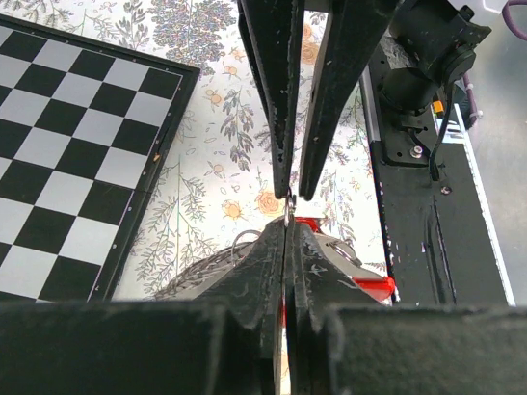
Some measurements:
The black-and-white chessboard at pixel (35, 112) sideways from the fingers: how far? Answer in a sentence.
That's 0.243 meters to the left.
How much reach is still needed along the approach axis to get level with the black-and-white chessboard at pixel (35, 112)? Tell me briefly.
Looks like 0.214 meters.
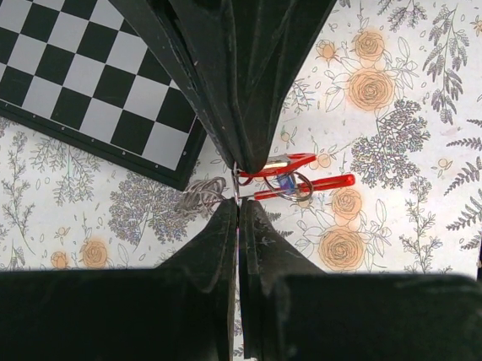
The chessboard at pixel (45, 59) sideways from the fingers: how far? Answer in a sentence.
That's 0.205 meters to the left.
How much reach is still needed along the approach axis to get level with the chessboard at pixel (45, 59)? Tell me briefly.
Looks like 0.232 meters.
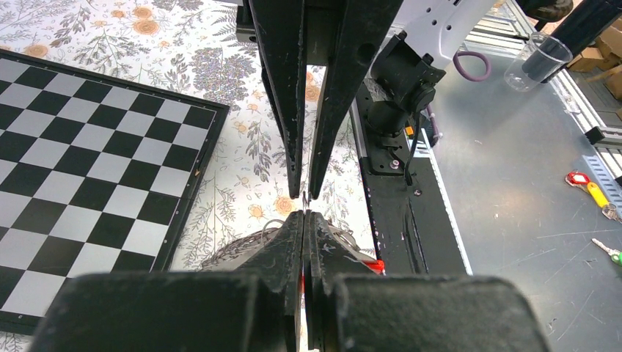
The black-and-white chessboard at pixel (108, 139) sideways from the fingers: how far? Answer in a sentence.
That's 0.248 meters to the left.
How much reach is still needed along the approach axis to get level with the black-and-white chessboard at pixel (108, 139)? Tell me briefly.
Looks like 0.202 meters.
